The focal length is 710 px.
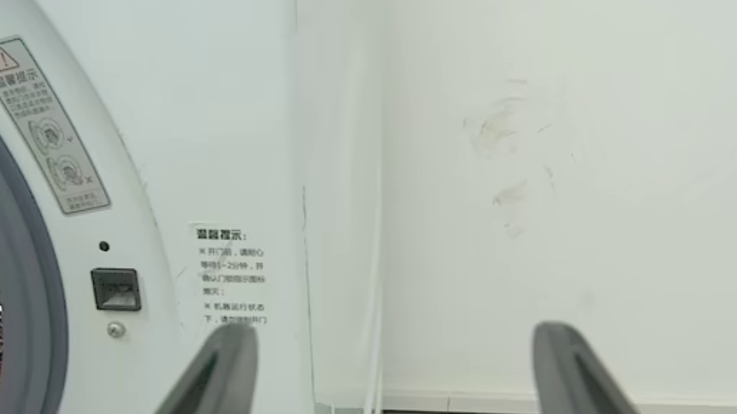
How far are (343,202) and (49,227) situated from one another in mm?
175

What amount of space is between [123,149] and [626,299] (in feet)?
2.542

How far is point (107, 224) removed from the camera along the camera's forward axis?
341 mm

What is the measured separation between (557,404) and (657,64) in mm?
856

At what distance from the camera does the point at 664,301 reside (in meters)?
0.928

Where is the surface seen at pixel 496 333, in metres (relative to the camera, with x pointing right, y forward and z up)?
(0.179, 0.972, -0.177)

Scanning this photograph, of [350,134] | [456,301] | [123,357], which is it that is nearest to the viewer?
[123,357]

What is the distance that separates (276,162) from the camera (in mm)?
305

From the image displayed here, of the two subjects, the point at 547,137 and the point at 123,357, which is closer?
the point at 123,357

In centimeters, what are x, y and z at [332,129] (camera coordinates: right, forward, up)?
(-2.0, 39.6, 4.2)

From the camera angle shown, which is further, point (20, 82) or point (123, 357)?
point (123, 357)

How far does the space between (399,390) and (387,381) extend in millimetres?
21

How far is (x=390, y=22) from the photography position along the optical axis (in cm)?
88.7

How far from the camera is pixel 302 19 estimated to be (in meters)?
0.306

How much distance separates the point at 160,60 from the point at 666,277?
0.800m

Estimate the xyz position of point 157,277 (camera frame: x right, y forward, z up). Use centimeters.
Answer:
(-10.3, 34.5, -3.5)

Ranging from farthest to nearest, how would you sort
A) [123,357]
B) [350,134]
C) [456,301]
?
[456,301]
[350,134]
[123,357]

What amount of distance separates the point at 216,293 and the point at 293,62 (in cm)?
10.9

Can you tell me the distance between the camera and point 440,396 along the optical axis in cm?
100.4

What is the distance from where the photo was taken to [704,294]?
92.0 cm

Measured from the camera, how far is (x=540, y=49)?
87.7 cm

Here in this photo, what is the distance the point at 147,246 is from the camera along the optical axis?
0.342 meters
